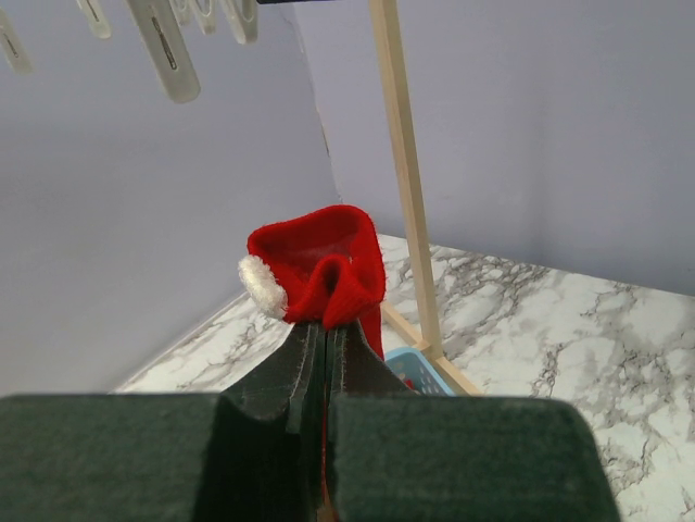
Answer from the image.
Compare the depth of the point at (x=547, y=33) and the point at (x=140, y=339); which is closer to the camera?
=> The point at (x=547, y=33).
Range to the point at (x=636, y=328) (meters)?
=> 0.518m.
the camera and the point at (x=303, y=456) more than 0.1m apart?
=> No.
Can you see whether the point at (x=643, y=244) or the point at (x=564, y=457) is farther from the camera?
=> The point at (x=643, y=244).
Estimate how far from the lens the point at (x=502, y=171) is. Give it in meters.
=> 0.665m.
